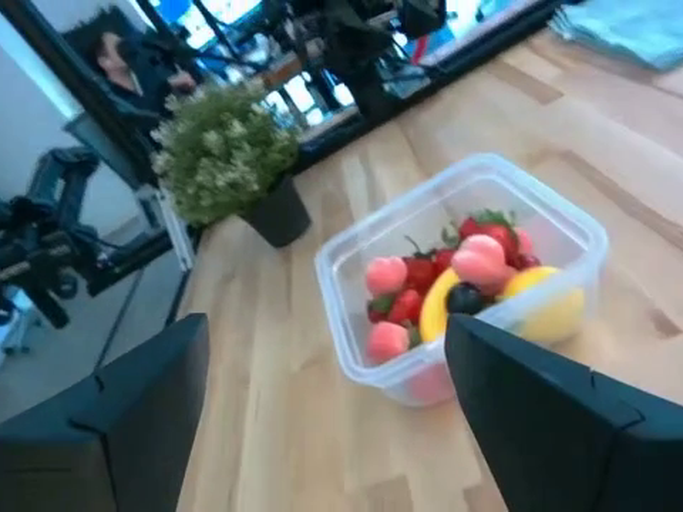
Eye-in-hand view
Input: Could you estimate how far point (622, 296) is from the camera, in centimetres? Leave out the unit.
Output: 31
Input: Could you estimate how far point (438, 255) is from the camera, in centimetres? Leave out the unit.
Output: 38
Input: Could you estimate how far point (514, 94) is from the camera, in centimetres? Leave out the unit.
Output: 59
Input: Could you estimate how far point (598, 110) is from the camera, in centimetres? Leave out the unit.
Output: 48
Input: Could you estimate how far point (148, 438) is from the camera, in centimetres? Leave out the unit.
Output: 7
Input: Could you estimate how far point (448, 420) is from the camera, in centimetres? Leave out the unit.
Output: 31
